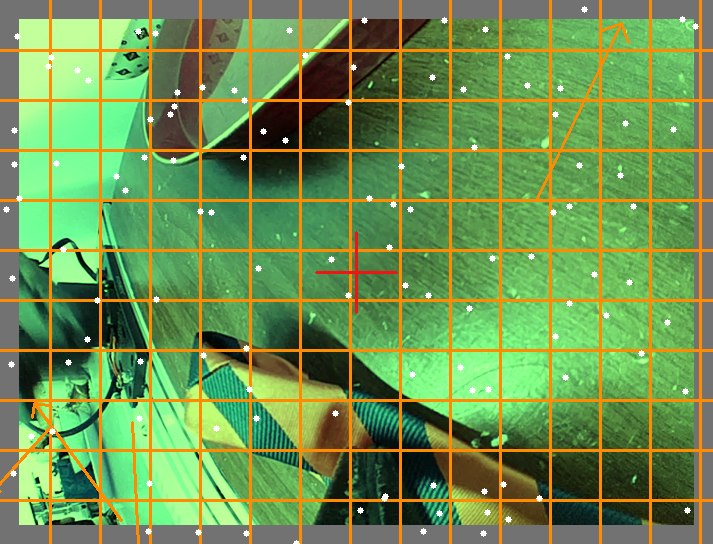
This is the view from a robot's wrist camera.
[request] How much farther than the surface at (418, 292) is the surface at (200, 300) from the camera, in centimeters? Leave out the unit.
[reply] 8.3
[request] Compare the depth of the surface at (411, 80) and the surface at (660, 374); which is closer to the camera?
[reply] surface at (660, 374)
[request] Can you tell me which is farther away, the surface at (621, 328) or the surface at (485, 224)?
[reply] surface at (485, 224)
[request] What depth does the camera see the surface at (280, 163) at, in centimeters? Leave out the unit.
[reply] 13.6
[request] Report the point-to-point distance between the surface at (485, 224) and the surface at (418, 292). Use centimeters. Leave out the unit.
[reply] 2.5
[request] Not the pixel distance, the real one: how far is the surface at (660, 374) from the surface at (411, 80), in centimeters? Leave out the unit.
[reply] 10.1
